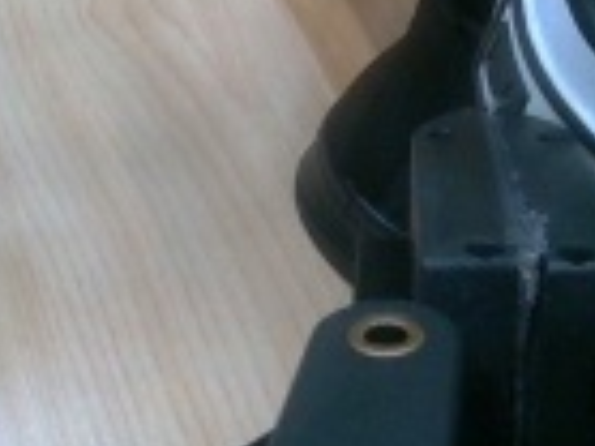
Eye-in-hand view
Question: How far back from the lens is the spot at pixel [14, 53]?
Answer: 37.4 cm.

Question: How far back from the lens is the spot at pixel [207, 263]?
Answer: 33.0 cm.

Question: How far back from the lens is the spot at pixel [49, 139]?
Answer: 35.4 cm.

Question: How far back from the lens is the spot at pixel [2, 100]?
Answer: 36.3 cm.

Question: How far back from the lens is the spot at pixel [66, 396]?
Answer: 30.8 cm.

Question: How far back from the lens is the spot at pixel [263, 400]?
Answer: 30.6 cm.

